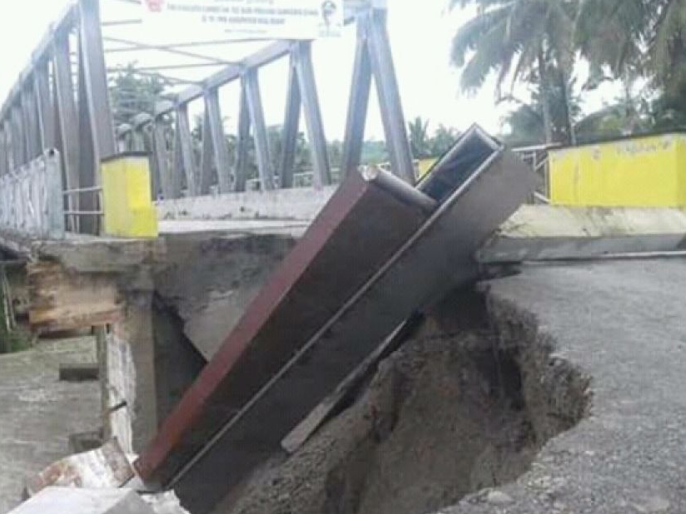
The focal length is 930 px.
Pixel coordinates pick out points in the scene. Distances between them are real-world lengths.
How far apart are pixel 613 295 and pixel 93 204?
621cm

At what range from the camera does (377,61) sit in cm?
1191

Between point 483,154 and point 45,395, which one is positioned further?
point 45,395

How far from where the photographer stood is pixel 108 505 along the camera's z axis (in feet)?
8.05

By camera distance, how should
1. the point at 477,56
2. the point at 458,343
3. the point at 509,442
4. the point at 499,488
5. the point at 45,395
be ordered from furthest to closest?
1. the point at 477,56
2. the point at 45,395
3. the point at 458,343
4. the point at 509,442
5. the point at 499,488

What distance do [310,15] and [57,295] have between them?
515 cm

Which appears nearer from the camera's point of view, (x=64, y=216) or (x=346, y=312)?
(x=346, y=312)

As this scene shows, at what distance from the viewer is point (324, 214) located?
17.5 feet

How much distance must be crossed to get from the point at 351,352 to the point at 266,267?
223cm

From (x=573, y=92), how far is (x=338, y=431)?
3162 cm

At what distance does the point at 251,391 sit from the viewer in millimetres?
5895

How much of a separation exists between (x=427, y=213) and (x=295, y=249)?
80 cm

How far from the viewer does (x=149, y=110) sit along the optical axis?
85.2 ft

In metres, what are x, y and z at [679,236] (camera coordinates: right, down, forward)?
(2.83, -0.17, 8.00)

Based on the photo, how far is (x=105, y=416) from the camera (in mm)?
9512

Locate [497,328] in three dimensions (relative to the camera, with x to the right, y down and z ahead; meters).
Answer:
(0.96, 0.44, 5.82)

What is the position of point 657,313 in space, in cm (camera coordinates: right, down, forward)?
(182, 33, 550)

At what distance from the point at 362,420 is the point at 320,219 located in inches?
68.8

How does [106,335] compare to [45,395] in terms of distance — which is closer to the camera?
[106,335]

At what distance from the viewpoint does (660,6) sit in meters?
22.0

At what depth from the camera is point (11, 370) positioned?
2734 cm

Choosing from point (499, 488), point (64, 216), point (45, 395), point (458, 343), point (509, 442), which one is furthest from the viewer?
point (45, 395)

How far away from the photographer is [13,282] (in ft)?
114
